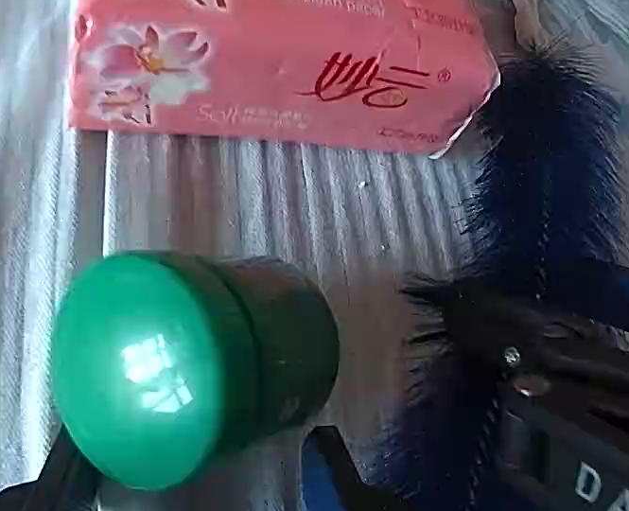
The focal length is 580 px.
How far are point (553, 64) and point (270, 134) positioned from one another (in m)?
0.17

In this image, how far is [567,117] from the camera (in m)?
0.23

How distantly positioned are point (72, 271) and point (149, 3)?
67 mm

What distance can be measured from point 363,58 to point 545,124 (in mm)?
117

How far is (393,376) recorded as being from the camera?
0.489ft

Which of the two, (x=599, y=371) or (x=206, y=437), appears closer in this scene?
(x=206, y=437)

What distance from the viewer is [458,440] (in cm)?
14.3

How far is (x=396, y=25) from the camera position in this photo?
0.465 feet

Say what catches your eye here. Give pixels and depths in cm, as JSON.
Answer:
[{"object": "green-capped jar", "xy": [187, 365], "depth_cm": 8.3}, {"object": "pink tissue pack", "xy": [272, 15], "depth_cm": 12.9}]

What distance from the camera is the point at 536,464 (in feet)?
0.36

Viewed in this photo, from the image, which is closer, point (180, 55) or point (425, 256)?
point (180, 55)

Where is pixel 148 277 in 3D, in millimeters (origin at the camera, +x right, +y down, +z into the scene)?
(-26, 3, 88)

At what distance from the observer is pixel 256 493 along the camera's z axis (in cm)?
12.4

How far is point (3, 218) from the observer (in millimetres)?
133

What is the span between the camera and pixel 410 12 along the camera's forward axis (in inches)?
5.73

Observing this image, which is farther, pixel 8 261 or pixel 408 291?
pixel 408 291

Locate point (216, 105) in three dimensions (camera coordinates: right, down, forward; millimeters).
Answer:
(-25, -40, 149)

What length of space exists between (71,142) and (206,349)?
96 mm
